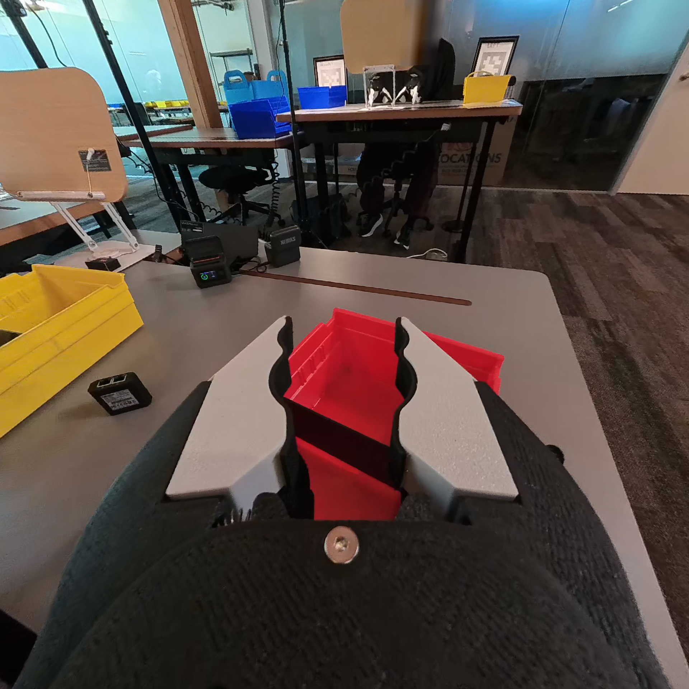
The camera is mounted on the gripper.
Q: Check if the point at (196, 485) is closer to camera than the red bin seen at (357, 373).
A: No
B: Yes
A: B
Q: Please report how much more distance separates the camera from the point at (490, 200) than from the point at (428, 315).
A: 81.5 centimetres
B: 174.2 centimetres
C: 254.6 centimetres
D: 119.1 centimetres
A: C
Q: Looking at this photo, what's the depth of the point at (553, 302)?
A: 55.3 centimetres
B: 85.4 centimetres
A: A
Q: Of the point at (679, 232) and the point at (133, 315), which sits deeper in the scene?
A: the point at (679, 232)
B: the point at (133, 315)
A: A
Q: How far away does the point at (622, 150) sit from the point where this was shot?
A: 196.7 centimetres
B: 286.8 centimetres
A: B
